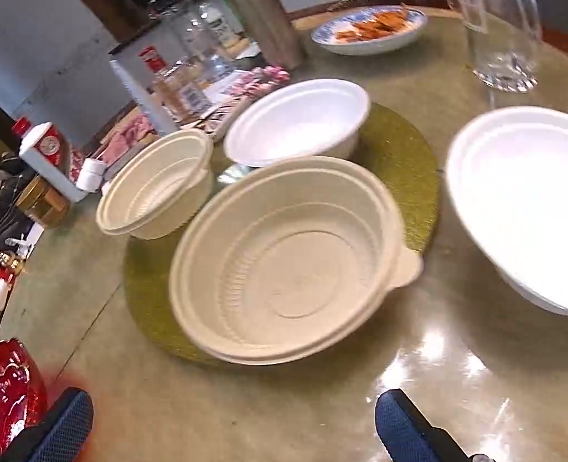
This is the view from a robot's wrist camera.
Which is closer to where the photo was taken from, point [126, 217] or point [185, 189]?
=> point [185, 189]
Which is the more distant of point [492, 161] and point [236, 380]?
=> point [236, 380]
How much farther from the viewer is point [156, 314] than point [301, 280] in cm? Number only.
=> 4.7
Judging from the image, how far is point [185, 189] from point [249, 369] in cm? Number only.
=> 16.1
How far away does point [249, 369] sit from the point where this was shot in cm? Number only.
=> 24.0
